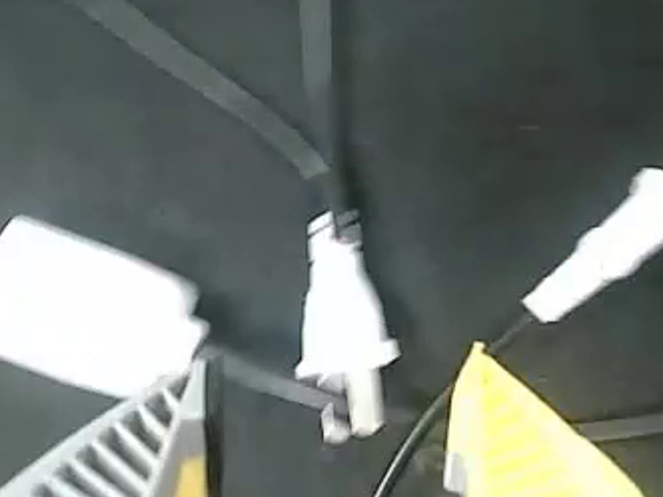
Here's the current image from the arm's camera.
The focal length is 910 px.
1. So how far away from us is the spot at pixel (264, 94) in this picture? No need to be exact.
23 cm
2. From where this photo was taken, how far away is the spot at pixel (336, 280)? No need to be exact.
21 cm
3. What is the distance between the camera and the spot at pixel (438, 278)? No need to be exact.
22 cm
